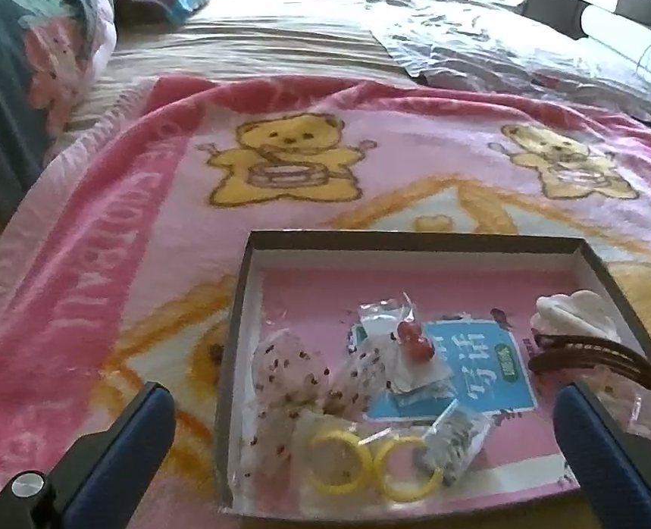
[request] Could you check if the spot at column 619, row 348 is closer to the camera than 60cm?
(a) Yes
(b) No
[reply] (a) Yes
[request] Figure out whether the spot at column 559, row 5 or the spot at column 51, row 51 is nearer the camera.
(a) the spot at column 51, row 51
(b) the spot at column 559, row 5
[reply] (a) the spot at column 51, row 51
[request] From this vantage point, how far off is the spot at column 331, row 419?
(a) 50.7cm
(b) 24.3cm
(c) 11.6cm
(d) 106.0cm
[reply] (b) 24.3cm
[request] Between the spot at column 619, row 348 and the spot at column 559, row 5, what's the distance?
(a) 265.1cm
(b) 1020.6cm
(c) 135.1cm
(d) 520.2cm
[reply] (a) 265.1cm
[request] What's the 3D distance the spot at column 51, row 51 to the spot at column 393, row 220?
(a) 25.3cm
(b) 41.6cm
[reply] (b) 41.6cm
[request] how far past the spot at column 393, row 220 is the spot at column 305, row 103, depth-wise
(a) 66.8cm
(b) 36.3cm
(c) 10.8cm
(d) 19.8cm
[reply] (d) 19.8cm
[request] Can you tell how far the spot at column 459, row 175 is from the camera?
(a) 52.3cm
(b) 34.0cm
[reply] (a) 52.3cm
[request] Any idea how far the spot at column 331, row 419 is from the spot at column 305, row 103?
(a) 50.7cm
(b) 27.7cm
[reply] (a) 50.7cm
